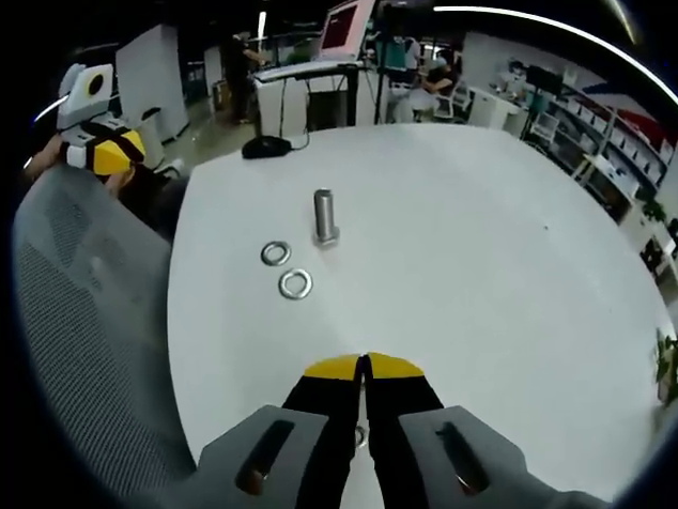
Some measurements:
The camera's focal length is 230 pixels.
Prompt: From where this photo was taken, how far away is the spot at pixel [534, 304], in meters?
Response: 0.196 meters

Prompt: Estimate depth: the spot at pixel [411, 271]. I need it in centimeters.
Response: 23.5 centimeters

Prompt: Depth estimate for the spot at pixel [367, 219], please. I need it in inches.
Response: 11.3 inches

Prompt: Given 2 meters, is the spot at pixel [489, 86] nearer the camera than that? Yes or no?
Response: no

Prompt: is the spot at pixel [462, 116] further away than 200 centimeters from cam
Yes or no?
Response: yes

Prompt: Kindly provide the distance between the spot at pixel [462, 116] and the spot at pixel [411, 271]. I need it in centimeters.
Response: 370.0 centimeters

